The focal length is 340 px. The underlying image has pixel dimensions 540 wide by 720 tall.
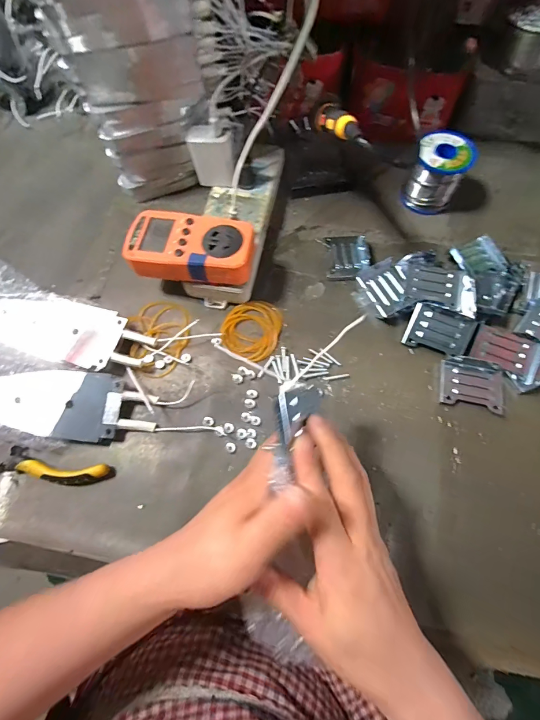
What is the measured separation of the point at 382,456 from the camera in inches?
12.60

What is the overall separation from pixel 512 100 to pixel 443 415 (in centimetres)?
41.1

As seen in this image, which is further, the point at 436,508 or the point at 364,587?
the point at 436,508

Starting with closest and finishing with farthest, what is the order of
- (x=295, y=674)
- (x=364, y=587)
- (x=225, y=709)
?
(x=364, y=587)
(x=225, y=709)
(x=295, y=674)

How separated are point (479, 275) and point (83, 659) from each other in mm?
470

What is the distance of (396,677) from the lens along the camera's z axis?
190 millimetres

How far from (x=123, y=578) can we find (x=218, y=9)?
487 mm

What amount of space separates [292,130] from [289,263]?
0.675 feet

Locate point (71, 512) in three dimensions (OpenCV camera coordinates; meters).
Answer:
(-0.181, 0.139, 0.308)

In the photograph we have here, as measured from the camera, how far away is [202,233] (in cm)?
34.6

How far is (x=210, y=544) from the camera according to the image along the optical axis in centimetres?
19.2

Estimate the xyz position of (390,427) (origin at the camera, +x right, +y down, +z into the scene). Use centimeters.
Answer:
(11.8, 6.6, 33.1)

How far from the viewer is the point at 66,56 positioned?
319 mm

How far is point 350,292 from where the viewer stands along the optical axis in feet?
1.277

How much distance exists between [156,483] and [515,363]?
0.376 metres

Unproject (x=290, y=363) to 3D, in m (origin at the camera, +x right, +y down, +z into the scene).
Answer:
(0.022, 0.003, 0.357)

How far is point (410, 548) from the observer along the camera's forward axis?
0.293 meters

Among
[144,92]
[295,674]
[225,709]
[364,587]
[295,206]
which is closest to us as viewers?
[364,587]

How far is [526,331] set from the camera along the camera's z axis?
1.166 ft

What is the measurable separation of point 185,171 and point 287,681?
58.3 cm

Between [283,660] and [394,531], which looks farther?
[283,660]

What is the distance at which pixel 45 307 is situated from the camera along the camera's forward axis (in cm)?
35.6

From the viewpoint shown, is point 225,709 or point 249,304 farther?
point 249,304
